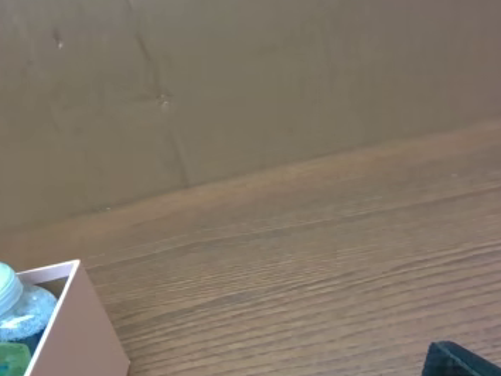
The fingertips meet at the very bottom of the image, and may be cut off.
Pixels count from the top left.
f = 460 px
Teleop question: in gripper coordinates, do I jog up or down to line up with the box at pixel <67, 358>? The gripper should go down.
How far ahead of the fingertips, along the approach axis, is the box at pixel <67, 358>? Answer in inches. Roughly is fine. About 6 in.
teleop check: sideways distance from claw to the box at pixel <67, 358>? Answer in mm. Close to 79 mm left.
